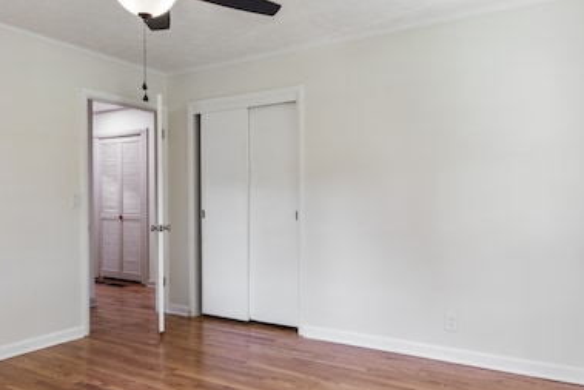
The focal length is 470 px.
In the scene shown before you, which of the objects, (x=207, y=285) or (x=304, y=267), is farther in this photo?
(x=207, y=285)

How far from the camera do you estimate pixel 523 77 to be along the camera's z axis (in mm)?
3028

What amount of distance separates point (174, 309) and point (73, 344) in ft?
3.75

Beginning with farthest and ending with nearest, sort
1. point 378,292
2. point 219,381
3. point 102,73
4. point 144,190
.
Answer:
point 144,190 → point 102,73 → point 378,292 → point 219,381

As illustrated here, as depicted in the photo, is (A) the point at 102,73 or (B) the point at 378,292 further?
(A) the point at 102,73

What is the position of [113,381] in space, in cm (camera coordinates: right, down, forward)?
(-114, 120, 300)

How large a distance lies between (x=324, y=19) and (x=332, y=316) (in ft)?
7.48

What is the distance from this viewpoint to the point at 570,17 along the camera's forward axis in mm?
2890

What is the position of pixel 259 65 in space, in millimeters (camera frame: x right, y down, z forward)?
(-282, -1144, 4260)

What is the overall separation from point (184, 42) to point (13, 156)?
5.11 feet

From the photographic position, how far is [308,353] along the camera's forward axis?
3.49 metres

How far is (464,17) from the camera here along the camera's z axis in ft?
10.6

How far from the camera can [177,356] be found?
3.46m

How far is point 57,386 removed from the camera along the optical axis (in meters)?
2.94

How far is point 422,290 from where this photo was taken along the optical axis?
3.37 meters

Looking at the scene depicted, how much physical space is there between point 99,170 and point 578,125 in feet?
20.4

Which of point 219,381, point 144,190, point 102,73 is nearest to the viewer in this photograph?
point 219,381

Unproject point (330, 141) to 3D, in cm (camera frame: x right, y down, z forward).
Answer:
(32, -43, 381)

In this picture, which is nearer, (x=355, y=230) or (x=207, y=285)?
(x=355, y=230)

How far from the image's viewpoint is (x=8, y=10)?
326 centimetres

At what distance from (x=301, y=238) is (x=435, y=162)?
127 centimetres

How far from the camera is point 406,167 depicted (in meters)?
3.45

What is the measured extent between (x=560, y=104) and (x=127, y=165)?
5.55 meters
